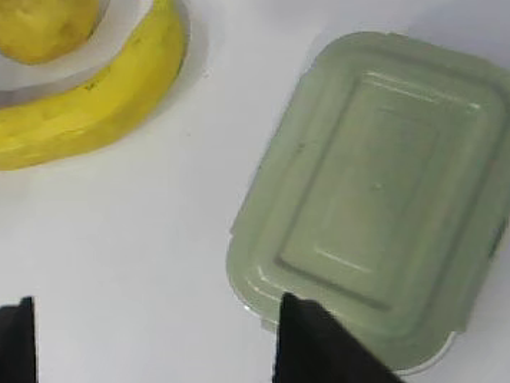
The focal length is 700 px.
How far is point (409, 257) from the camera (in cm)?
30.1
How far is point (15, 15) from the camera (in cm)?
39.5
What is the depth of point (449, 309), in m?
0.295
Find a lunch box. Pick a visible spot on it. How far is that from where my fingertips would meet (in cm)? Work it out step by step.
Where the fingertips would meet: pixel (152, 349), depth ≈ 12.1 cm
Lunch box: pixel (383, 197), depth ≈ 31.1 cm
Ahead = object depth - fingertip depth = 31.1 - 12.1 = 19.0 cm
Right of the fingertips ≈ 10.0 cm
Down from the fingertips ≈ -2.7 cm
Distance = sqrt(ahead^2 + right^2 + down^2) = sqrt(19.0^2 + 10.0^2 + (-2.7)^2) = 21.6 cm
